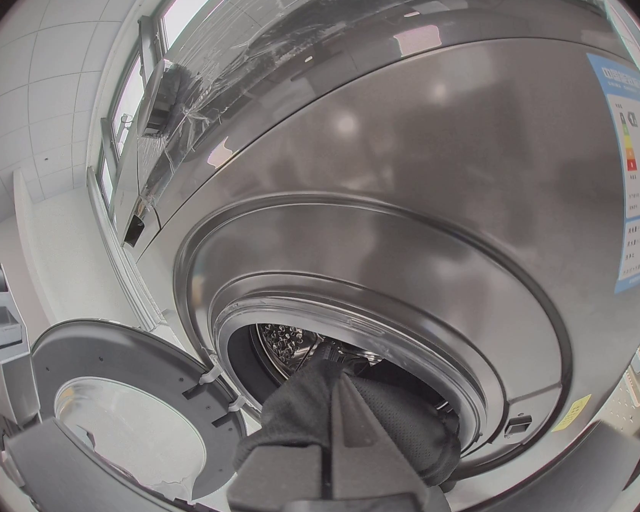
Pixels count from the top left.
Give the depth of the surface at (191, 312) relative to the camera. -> Looks like 23.2 cm.
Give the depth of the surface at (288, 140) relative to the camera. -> Looks like 8.4 cm.
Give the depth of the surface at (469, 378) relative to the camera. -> Looks like 9.5 cm.
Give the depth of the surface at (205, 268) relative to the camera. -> Looks like 17.6 cm.
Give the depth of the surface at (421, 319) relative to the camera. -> Looks like 10.0 cm.
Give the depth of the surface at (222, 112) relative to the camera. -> Looks like 8.8 cm.
